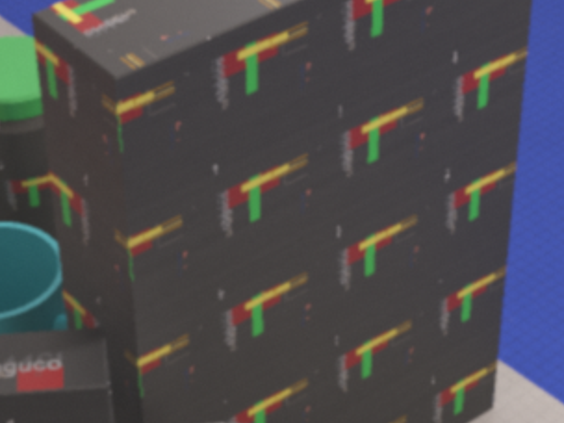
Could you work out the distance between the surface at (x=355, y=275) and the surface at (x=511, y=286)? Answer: 148.6 cm
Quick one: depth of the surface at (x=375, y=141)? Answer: 76.2 cm
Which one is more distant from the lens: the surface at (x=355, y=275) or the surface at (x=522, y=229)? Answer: the surface at (x=522, y=229)
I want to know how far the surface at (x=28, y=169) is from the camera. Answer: 98.3 cm
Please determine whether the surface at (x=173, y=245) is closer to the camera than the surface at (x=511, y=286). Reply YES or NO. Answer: YES
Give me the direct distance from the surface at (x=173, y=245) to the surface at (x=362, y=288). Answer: 12.7 cm
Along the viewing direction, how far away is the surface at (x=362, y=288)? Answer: 80.9 cm
